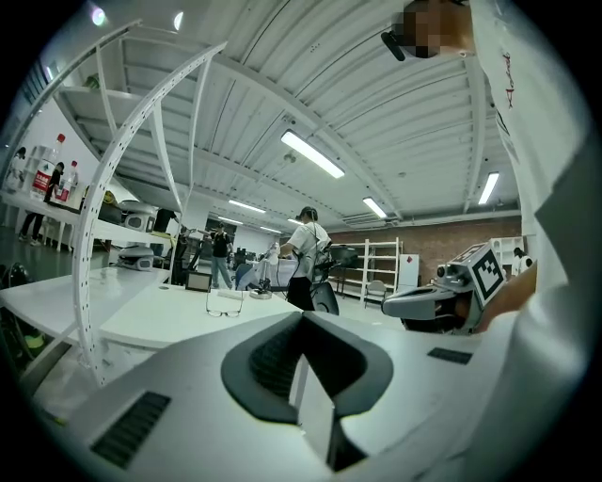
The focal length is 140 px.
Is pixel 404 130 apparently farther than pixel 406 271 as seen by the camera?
No

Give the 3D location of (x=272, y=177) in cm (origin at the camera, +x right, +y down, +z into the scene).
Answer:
(-65.9, -147.0, 322.3)

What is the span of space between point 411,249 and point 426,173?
2437mm

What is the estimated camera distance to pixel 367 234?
4783 mm

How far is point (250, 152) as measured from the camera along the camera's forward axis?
7.986ft

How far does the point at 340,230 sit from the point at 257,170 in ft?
11.92

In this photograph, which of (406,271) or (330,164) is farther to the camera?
(406,271)

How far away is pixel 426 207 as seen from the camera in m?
3.23

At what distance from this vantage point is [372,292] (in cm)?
346.7

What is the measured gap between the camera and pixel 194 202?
4.28 m

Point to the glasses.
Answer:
(216, 313)

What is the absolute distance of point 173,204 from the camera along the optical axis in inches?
48.16

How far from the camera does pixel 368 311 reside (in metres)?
3.03

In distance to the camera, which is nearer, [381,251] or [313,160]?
[313,160]

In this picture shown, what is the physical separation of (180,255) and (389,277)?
5484 millimetres

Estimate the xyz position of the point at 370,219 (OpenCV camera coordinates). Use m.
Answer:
(2.337, -0.623, 4.412)

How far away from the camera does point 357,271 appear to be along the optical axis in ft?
14.75

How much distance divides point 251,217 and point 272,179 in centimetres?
216.0
